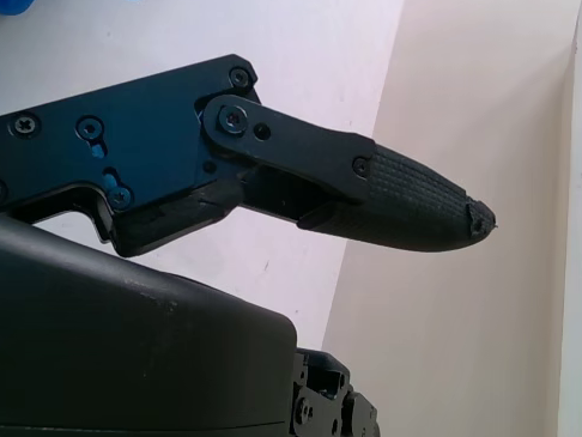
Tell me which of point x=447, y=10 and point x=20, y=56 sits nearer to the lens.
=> Point x=20, y=56
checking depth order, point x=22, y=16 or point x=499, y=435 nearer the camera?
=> Point x=22, y=16
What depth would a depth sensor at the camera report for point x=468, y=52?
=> 1109 millimetres
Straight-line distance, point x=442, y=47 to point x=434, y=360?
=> 719 millimetres
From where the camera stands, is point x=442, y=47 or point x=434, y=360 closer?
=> Point x=434, y=360
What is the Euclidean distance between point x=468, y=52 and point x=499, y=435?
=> 811 millimetres
